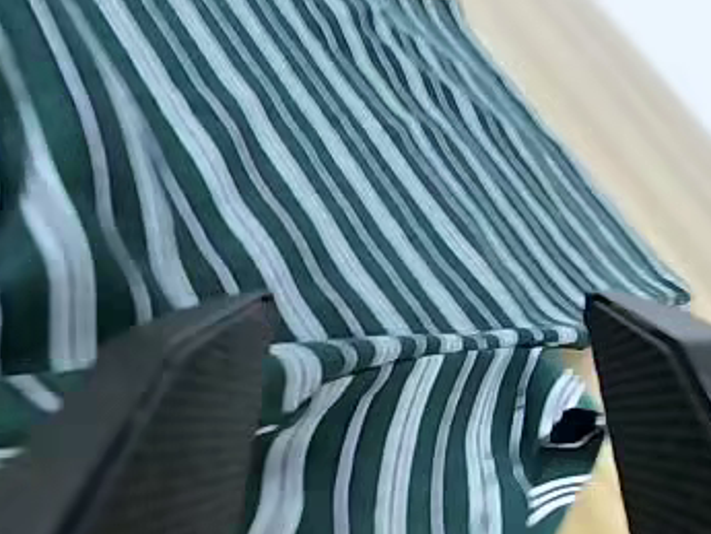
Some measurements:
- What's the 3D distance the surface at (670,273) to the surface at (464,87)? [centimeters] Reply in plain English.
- Around 18.6 centimeters.
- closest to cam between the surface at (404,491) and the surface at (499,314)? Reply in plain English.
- That's the surface at (404,491).
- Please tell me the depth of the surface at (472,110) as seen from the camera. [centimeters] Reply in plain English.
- About 38.2 centimeters from the camera.
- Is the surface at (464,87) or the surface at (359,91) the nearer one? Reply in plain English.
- The surface at (359,91) is closer to the camera.
